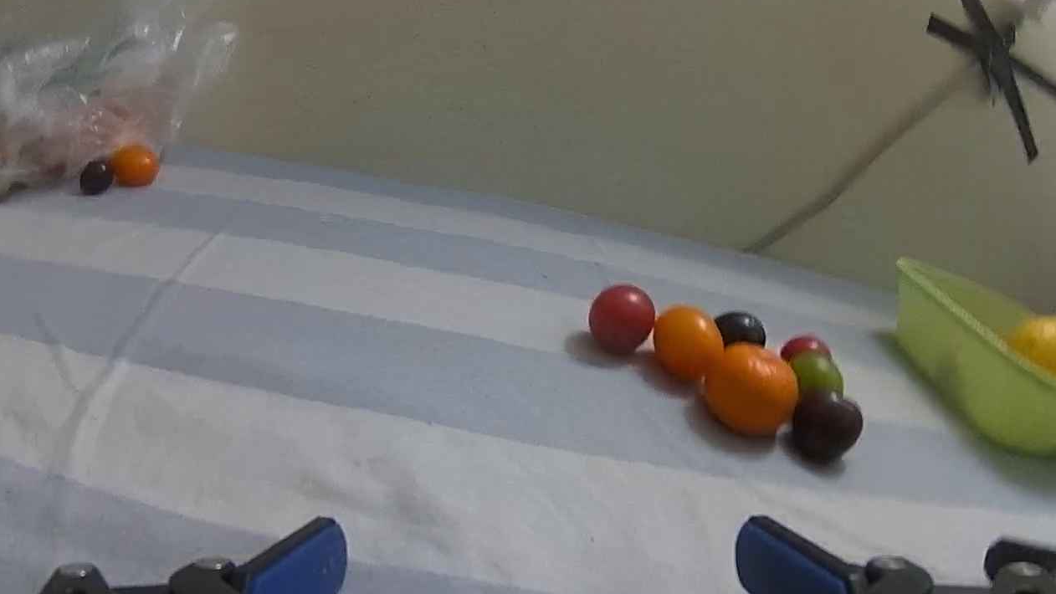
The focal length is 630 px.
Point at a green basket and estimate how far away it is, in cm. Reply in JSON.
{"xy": [954, 327], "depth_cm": 31.3}
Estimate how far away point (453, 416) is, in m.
0.214
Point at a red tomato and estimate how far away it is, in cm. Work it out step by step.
Position in the image: (619, 312)
Edges: (596, 343), (645, 293)
Size in the image = √((645 - 596)² + (343 - 293)²) = 70 px
Real size ≈ 3.0 cm
Distance = focal length × real size / size in the image = 630 × 3.0 / 70 = 27.0 cm
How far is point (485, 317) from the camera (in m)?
0.279
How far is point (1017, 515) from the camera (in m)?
0.242
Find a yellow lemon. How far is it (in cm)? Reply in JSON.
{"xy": [1043, 338], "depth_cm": 32.8}
